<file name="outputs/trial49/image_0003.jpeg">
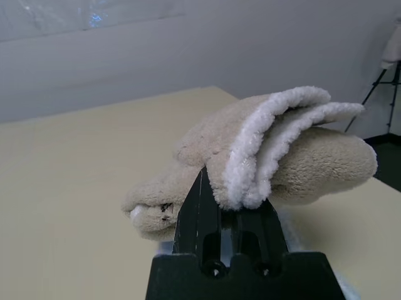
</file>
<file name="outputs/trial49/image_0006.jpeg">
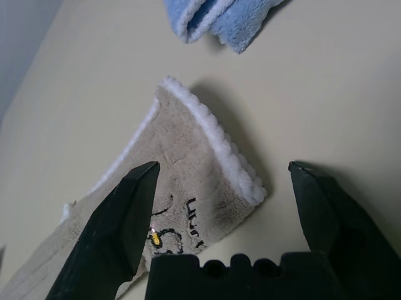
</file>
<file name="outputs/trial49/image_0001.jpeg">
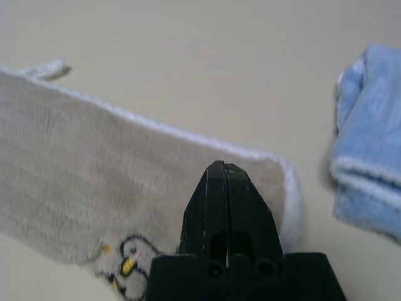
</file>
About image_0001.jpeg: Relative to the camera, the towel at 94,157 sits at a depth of 0.17 metres.
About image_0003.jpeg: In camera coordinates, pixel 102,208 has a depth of 0.35 metres.
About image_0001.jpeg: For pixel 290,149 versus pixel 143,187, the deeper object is pixel 290,149.
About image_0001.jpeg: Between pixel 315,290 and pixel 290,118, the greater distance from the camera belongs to pixel 290,118.
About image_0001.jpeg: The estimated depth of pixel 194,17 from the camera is 0.28 metres.
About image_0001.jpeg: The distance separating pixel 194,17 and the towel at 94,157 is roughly 0.20 metres.
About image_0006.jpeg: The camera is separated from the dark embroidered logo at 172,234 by 0.15 metres.
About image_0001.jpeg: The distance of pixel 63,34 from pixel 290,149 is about 0.25 metres.
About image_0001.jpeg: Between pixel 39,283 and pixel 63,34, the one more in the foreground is pixel 39,283.
